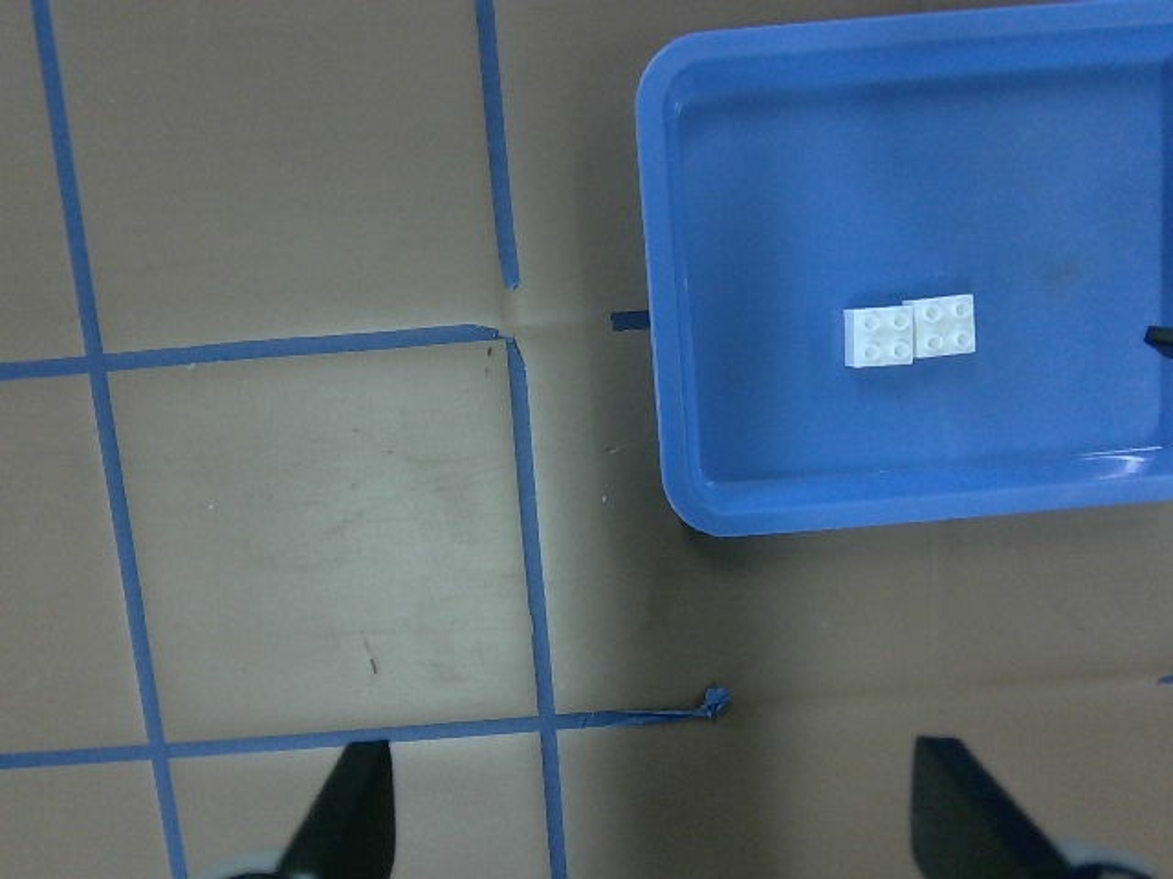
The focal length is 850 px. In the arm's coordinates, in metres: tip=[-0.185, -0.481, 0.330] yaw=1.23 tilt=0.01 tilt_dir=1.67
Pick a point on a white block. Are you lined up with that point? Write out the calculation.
White block: at (877, 334)
Where the gripper would land: (610, 478)
Gap right in the image ≈ 0.147 m
Gap up in the image ≈ 0.081 m
Image right, in the arm's axes = (cos(yaw), sin(yaw)) = (cos(1.23), sin(1.23)) = (0.334, 0.942)
Image up, in the arm's axes = (-sin(yaw), cos(yaw)) = (-0.942, 0.334)
Move = gap right · image right + gap up · image up = 0.147 · (0.334, 0.942) + 0.081 · (-0.942, 0.334) = (-0.027, 0.166) m
New position = tip + move = (-0.185, -0.481) + (-0.027, 0.166) = (-0.212, -0.315) m
Distance to move = √((-0.027)² + 0.166²) = 0.168 m
Lined up (within 0.02 m)? 0.168 ≥ 0.02, so no
